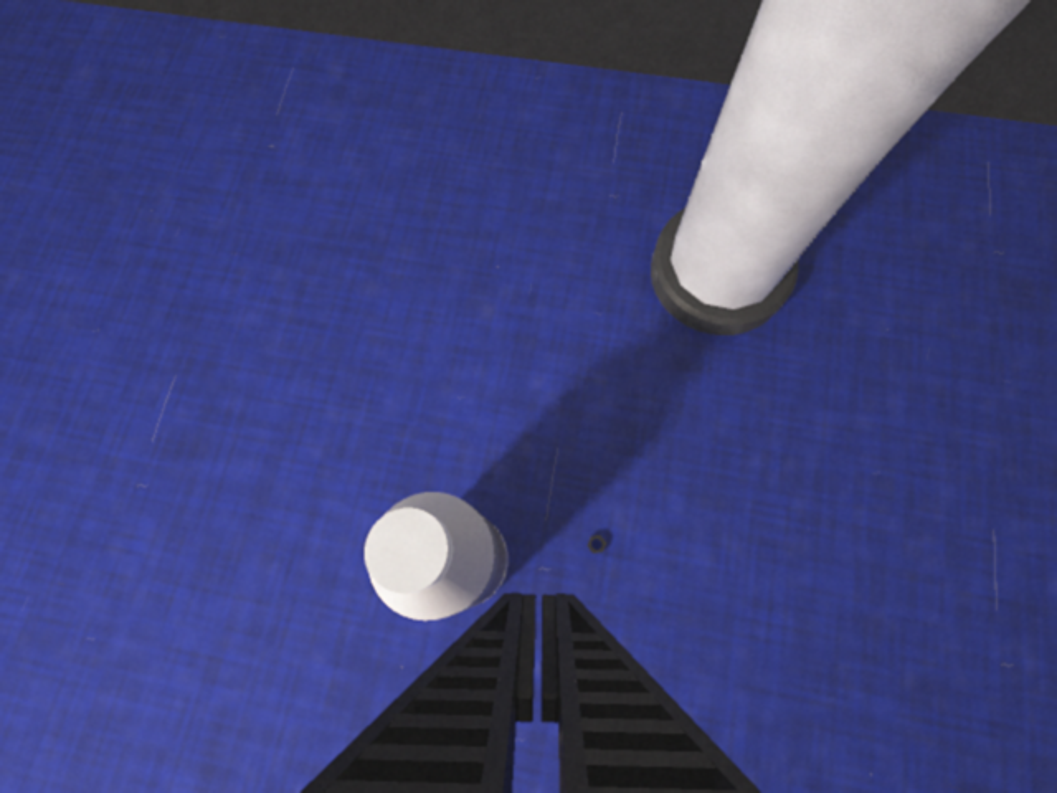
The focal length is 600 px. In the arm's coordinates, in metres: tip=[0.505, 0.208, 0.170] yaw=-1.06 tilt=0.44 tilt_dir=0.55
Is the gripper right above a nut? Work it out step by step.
Nut: at (601, 546)
Going straight down, the gripper lands at: (549, 584)
Gap right in the picture ≈ 0.031 m
Gap up in the picture ≈ 0.022 m
Picture right, in the arm's axes = (cos(yaw), sin(yaw)) = (cos(-1.06), sin(-1.06)) = (0.489, -0.872)
Picture up, in the arm's axes = (-sin(yaw), cos(yaw)) = (0.872, 0.489)
Move = gap right · picture right + gap up · picture up = 0.031 · (0.489, -0.872) + 0.022 · (0.872, 0.489) = (0.034, -0.016) m
Goal = tip + move = (0.505, 0.208) + (0.034, -0.016) = (0.539, 0.192) m
Length of the move = √(0.034² + (-0.016)²) = 0.038 m
Lined up (within 0.02 m)? 0.038 ≥ 0.02, so no
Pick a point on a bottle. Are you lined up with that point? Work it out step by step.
Bottle: at (426, 554)
Going straight down, the gripper lands at: (549, 584)
Gap right in the picture ≈ -0.043 m
Gap up in the picture ≈ 0.011 m
Picture right, in the arm's axes = (cos(yaw), sin(yaw)) = (cos(-1.06), sin(-1.06)) = (0.489, -0.872)
Picture up, in the arm's axes = (-sin(yaw), cos(yaw)) = (0.872, 0.489)
Move = gap right · picture right + gap up · picture up = -0.043 · (0.489, -0.872) + 0.011 · (0.872, 0.489) = (-0.011, 0.043) m
Goal = tip + move = (0.505, 0.208) + (-0.011, 0.043) = (0.494, 0.251) m
Length of the move = √((-0.011)² + 0.043²) = 0.044 m
Lined up (within 0.02 m)? 0.044 ≥ 0.02, so no
